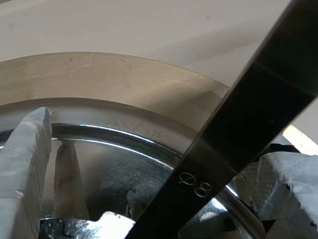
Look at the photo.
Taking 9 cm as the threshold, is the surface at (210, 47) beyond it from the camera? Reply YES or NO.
YES
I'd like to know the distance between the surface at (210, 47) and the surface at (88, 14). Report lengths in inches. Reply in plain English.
The straight-line distance between the surface at (210, 47) and the surface at (88, 14) is 2.6 in.
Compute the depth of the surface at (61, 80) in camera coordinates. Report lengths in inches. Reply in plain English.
The z-distance from the camera to the surface at (61, 80) is 5.2 in.
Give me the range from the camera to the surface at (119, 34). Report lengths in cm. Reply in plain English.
The distance from the camera to the surface at (119, 34) is 15.1 cm.
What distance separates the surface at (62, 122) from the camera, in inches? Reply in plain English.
The surface at (62, 122) is at a depth of 4.5 in.
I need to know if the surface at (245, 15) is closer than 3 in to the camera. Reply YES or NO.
NO
